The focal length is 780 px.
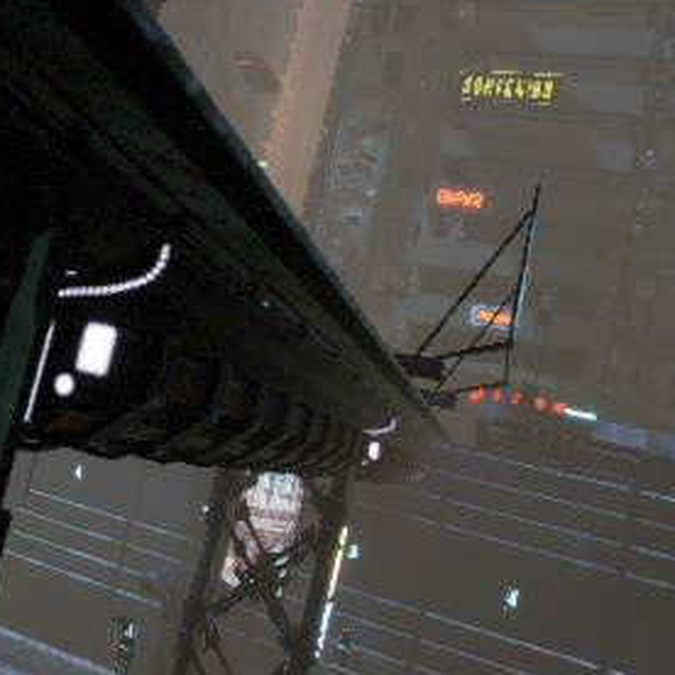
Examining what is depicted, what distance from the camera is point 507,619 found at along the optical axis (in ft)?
95.3

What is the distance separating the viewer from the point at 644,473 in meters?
29.4

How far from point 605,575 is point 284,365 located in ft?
76.0

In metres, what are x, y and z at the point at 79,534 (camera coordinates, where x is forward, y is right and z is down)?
(32.03, -11.13, 8.37)

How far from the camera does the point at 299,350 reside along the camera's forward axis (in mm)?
9054

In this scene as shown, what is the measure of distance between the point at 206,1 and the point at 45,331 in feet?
169

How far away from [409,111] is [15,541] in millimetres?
31725

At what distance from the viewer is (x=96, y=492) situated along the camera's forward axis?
32460mm

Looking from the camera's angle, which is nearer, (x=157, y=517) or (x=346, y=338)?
(x=346, y=338)

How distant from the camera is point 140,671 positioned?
30765 mm

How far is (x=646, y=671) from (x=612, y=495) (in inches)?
224

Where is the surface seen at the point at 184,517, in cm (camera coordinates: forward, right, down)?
(3160, -648, 736)

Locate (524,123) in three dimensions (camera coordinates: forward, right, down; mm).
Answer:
(42426, 9150, -11082)

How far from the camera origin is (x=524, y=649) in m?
28.6

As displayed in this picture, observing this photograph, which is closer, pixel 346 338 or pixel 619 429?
pixel 346 338

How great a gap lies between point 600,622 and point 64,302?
27280mm

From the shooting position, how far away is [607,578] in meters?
28.6

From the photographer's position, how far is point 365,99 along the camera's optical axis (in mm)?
45509

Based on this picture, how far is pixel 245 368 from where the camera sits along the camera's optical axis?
28.1ft

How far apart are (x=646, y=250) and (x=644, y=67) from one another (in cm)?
924
